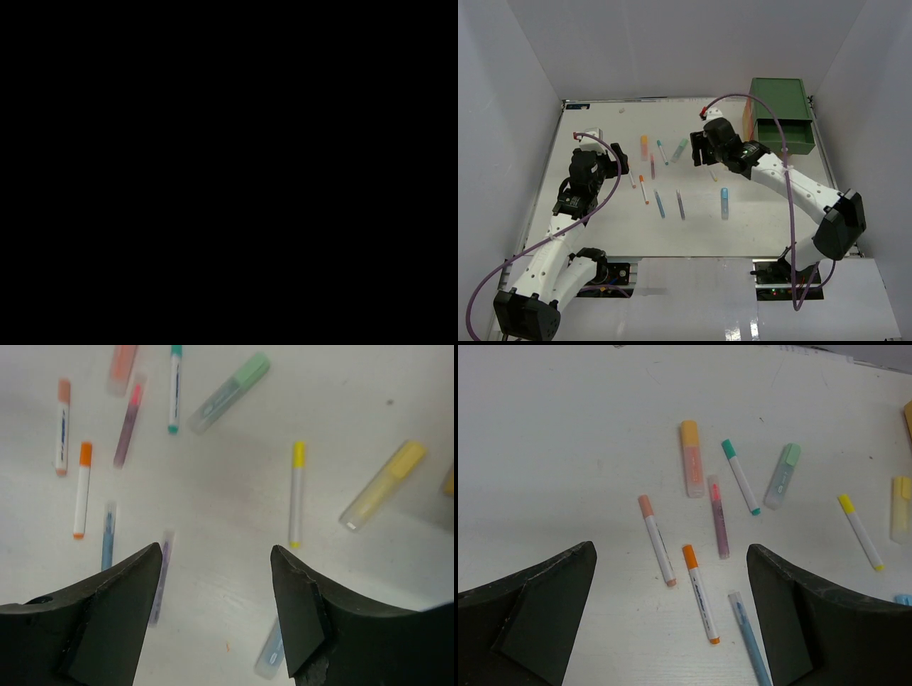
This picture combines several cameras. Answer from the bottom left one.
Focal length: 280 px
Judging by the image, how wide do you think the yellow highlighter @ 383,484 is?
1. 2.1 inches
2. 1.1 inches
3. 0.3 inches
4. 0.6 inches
2
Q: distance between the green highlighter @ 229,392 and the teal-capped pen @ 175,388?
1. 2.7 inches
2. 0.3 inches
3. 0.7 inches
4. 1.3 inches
1
